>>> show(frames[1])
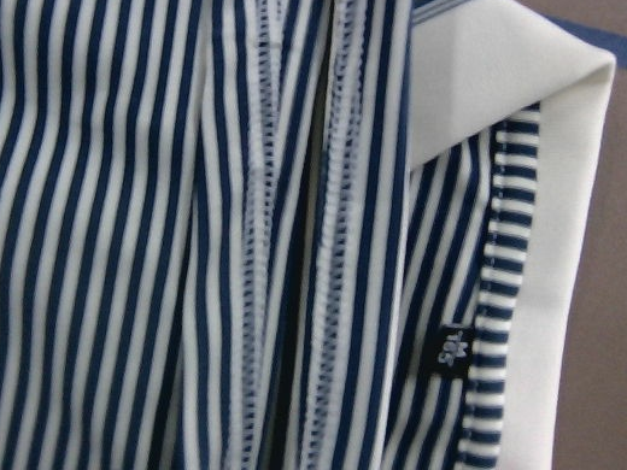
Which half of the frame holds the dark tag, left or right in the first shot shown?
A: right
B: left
A

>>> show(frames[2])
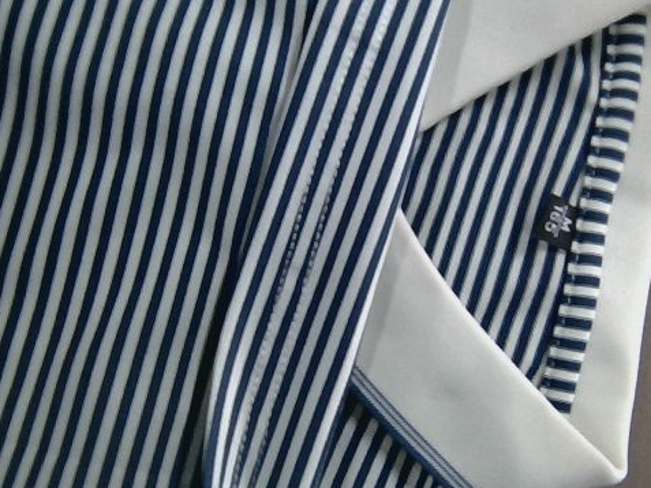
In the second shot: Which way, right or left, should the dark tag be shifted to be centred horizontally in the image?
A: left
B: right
A

